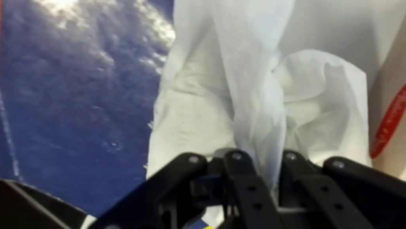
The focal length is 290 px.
Seen from the camera, the surface at column 201, row 175 lies at a depth of 122 millimeters.
Relative to the camera, the blue book at pixel column 75, row 99 is deeper than the surface at column 341, row 167 by 48 millimeters.
The camera is separated from the white napkin at pixel column 196, row 119 by 167 millimeters.
The surface at column 80, row 151 has a depth from the camera of 190 millimeters.
The surface at column 11, row 150 lies at a distance from the blue book at pixel column 75, row 99 of about 54 millimeters.
Between the surface at column 80, row 151 and the white napkin at pixel column 196, row 119, the distance is 84 millimeters.
Between the surface at column 232, row 43 and the surface at column 11, row 150, the nearer to the camera turns out to be the surface at column 232, row 43.
The photo places the surface at column 131, row 112 at a depth of 176 millimeters.
